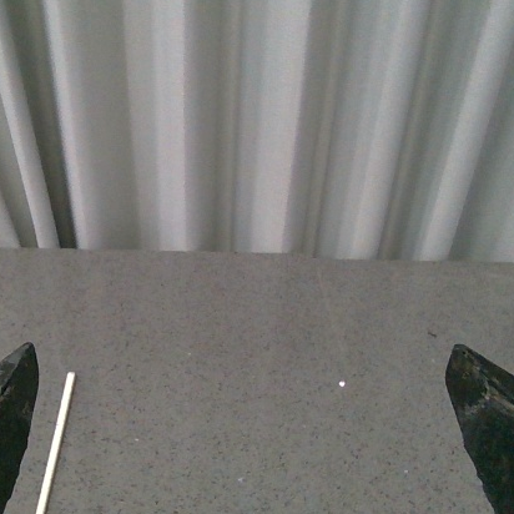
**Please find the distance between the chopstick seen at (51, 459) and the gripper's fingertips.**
36.3 cm

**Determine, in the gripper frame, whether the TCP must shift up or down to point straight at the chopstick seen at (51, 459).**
down

